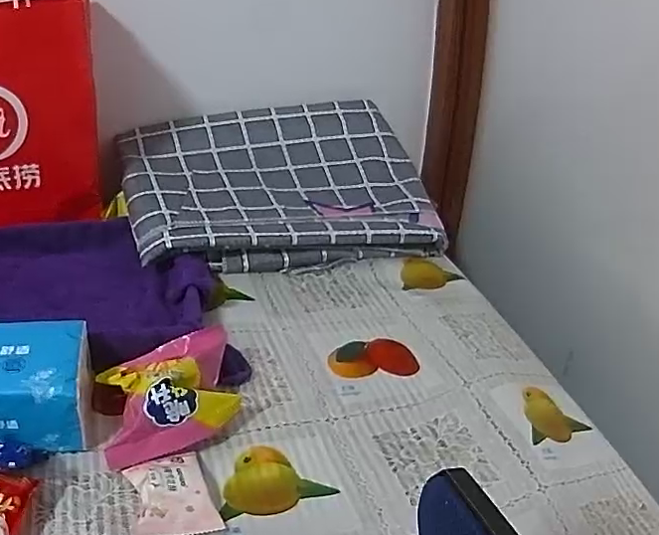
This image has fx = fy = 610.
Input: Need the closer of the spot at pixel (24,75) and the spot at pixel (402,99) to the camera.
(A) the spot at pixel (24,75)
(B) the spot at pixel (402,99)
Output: A
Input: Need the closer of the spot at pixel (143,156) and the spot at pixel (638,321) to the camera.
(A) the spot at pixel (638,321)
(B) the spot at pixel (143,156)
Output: A
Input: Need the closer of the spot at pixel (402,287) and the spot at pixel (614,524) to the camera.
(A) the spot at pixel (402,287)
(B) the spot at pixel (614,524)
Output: B
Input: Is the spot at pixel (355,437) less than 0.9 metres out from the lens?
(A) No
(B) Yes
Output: B
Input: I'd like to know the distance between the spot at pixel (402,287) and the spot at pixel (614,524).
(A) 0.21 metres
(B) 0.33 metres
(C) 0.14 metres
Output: B
